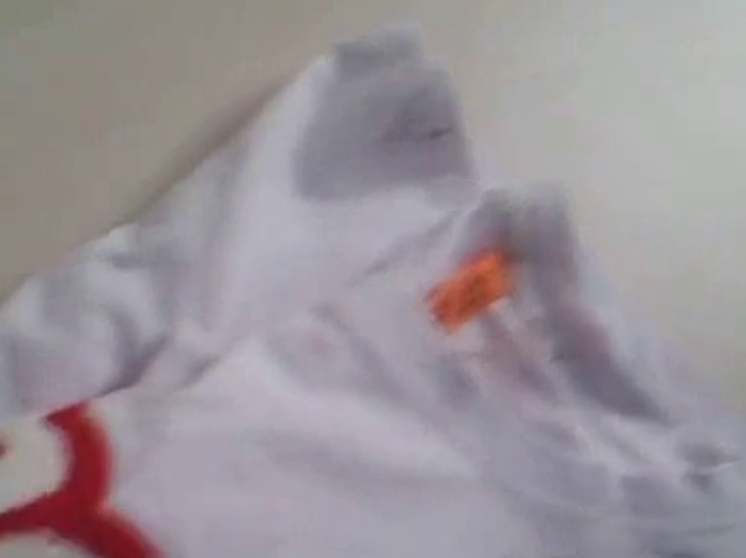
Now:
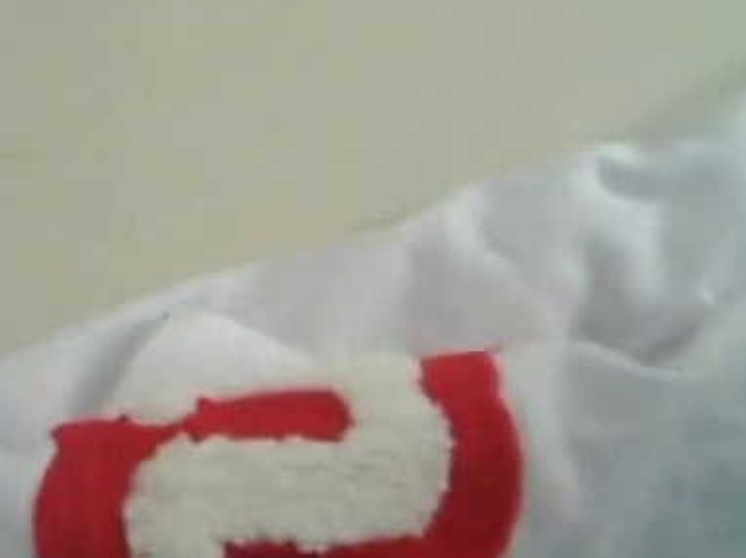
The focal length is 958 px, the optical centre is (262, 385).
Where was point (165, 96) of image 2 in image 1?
out of view
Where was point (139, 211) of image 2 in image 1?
out of view
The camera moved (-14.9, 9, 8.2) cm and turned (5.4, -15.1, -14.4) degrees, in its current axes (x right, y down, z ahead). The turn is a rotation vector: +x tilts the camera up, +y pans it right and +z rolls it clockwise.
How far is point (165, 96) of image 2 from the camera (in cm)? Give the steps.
Match in image 1: out of view, so can't triangulate
Depth by eye ~ 20.8 cm
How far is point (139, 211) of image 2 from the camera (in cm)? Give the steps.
Match in image 1: out of view, so can't triangulate
Depth by eye ~ 20.1 cm
